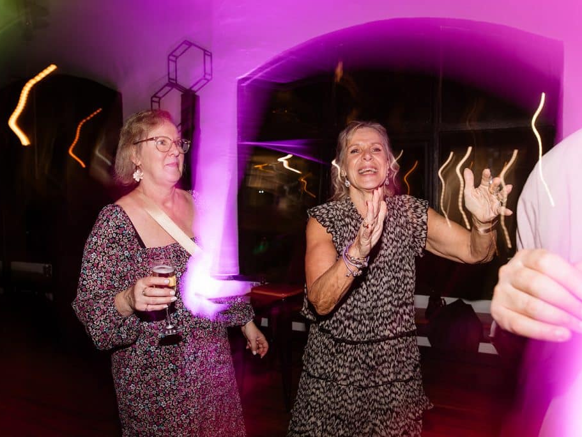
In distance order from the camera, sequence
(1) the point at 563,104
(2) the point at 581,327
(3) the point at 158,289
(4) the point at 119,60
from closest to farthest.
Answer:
(2) the point at 581,327, (3) the point at 158,289, (1) the point at 563,104, (4) the point at 119,60

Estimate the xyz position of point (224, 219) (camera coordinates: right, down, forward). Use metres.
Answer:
(-0.91, 0.02, 5.46)

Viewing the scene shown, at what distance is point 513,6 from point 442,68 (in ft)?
2.76

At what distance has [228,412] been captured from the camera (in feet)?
5.76

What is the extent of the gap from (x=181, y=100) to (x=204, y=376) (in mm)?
4252

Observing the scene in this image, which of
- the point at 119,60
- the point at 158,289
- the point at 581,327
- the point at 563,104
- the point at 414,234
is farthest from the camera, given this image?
the point at 119,60

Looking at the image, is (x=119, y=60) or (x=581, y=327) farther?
(x=119, y=60)

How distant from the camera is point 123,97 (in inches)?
213

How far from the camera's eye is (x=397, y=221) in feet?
5.73

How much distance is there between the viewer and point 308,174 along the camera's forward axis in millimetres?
4892

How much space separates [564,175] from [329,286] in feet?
2.70

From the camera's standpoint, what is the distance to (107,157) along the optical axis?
16.8ft

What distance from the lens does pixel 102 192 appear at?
16.2 ft

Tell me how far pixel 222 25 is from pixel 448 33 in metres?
2.68

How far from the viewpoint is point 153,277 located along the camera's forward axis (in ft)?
4.37

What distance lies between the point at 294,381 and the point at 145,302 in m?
2.99

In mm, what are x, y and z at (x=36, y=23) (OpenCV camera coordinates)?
(-3159, -2421, 5002)

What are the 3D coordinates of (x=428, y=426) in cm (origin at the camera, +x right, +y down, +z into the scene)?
(107, 161, 308)

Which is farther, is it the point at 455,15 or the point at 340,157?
the point at 455,15

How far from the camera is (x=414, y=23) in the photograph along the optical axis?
4122mm

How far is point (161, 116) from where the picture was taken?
5.71ft

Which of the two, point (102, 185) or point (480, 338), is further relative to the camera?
point (102, 185)

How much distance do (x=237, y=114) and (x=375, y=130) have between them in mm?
3432
